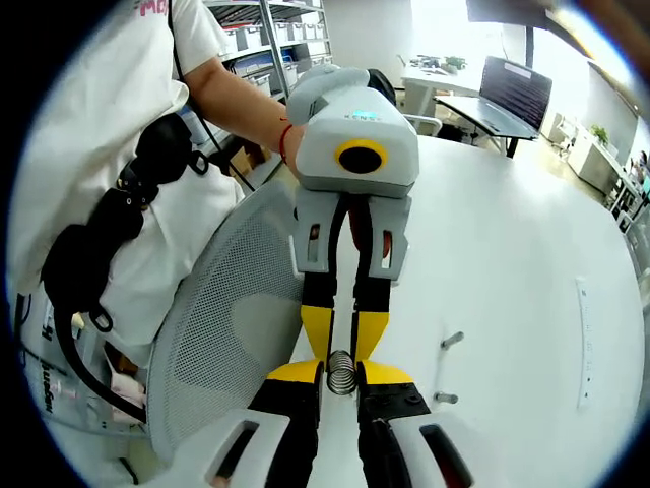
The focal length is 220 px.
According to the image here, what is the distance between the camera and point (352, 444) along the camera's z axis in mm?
209

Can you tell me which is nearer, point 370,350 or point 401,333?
point 370,350

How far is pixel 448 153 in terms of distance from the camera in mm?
510

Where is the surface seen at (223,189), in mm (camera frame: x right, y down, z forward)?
(-153, -97, 257)

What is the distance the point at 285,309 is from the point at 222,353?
125 mm

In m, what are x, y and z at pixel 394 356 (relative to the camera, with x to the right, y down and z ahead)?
(0.082, 0.134, 0.271)

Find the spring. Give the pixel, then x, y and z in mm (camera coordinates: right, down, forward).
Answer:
[340,375], at (3, 60, 101)

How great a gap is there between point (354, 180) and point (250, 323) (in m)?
0.255

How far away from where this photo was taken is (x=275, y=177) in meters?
1.828

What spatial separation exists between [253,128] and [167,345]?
275 millimetres

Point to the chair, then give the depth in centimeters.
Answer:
[224, 337], 25.4 centimeters

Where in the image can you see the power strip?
(584, 347)

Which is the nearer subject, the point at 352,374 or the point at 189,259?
the point at 352,374

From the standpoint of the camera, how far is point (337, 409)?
9.49 inches

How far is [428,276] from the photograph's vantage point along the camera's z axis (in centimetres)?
32.7

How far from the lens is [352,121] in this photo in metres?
0.086

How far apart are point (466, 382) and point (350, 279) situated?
245mm

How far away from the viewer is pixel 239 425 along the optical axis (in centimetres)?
4.7

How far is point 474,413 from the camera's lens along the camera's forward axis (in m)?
0.199

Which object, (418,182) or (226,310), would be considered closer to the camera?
(226,310)
